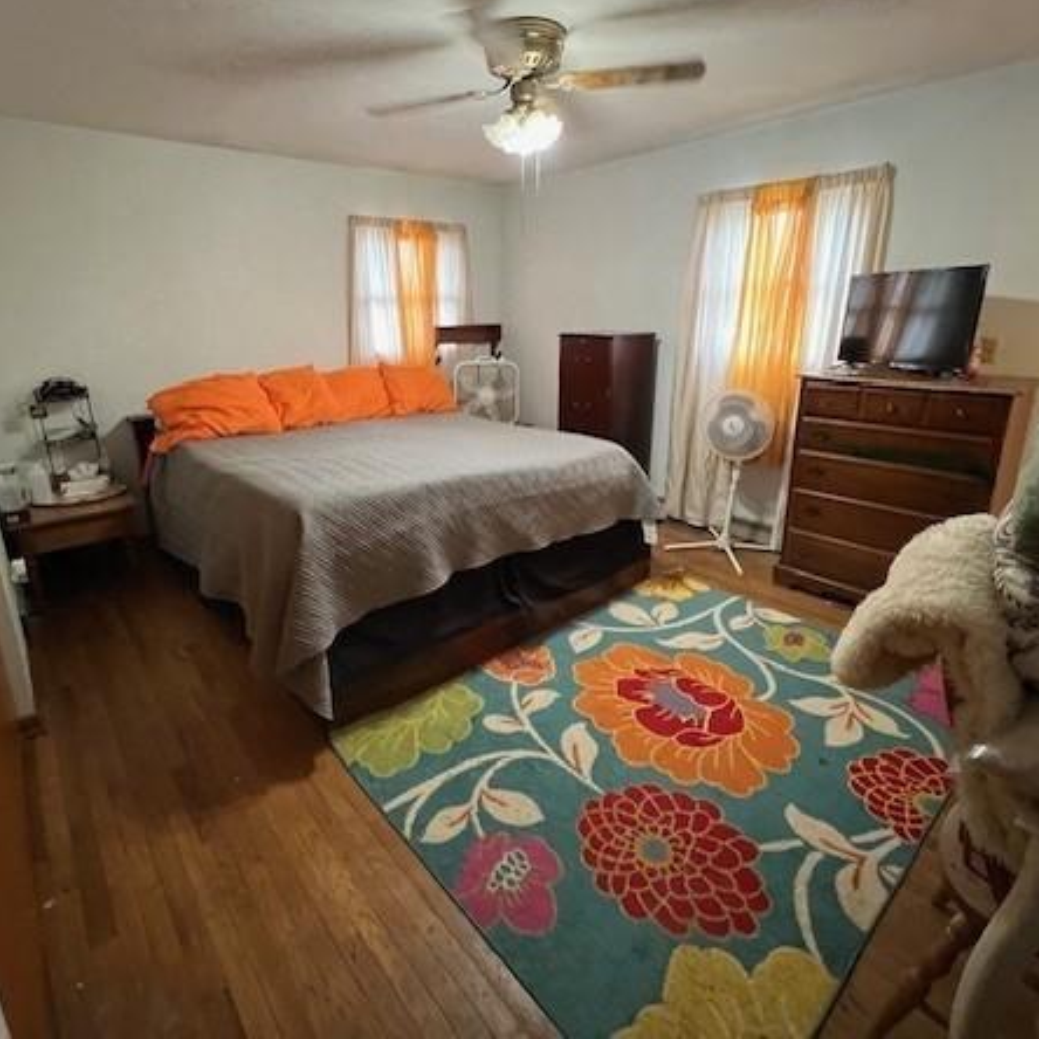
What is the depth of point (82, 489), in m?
2.965
